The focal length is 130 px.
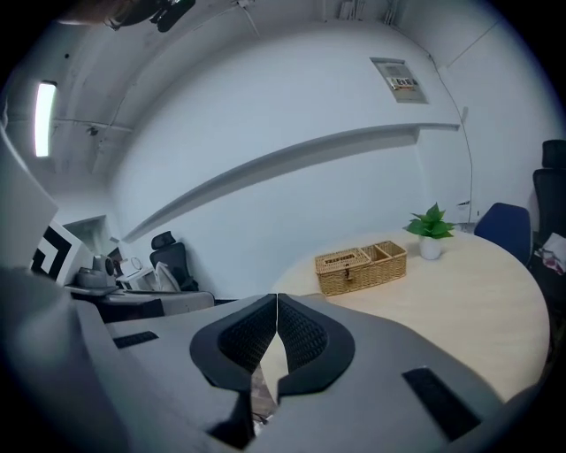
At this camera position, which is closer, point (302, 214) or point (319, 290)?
point (319, 290)

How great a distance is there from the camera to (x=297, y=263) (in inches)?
27.02

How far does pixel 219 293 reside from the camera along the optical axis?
1524 millimetres

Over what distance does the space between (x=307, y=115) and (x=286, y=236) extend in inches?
39.11

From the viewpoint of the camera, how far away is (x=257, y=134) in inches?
35.65

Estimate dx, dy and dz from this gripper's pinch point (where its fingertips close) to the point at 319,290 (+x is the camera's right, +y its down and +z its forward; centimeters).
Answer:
(13.8, 17.3, 32.7)

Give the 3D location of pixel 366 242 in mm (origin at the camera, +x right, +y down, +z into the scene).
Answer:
(448, 89, 640)

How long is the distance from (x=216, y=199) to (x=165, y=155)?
2.709ft

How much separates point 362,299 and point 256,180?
1.106 meters

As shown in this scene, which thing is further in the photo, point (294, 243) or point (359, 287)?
point (294, 243)

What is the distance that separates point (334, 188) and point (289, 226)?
1.644 ft

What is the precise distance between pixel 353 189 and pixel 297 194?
1.521 feet

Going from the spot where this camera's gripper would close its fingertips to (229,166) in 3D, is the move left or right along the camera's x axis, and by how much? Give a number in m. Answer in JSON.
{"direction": "left", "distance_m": 0.422}

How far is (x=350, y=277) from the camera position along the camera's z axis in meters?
0.357

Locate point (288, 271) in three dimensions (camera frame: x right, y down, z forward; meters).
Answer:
(0.032, 0.220, 0.633)

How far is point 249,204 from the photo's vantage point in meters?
1.187

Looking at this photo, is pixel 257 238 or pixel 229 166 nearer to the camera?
pixel 229 166

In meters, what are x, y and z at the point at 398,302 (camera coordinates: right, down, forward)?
(0.306, 0.200, 0.257)

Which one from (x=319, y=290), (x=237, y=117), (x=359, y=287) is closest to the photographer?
(x=359, y=287)

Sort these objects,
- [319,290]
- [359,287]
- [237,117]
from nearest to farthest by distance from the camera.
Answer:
[359,287], [319,290], [237,117]

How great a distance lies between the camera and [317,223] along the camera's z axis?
1114 millimetres

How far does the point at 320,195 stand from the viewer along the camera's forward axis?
106.0 cm

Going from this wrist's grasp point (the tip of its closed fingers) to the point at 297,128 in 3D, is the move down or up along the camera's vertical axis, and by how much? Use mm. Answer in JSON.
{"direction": "up", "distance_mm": 763}

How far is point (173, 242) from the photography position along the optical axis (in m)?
1.323

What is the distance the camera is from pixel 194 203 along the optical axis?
4.274ft

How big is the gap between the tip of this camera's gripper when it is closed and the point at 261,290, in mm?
1449

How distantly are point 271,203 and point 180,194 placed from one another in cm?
94.6
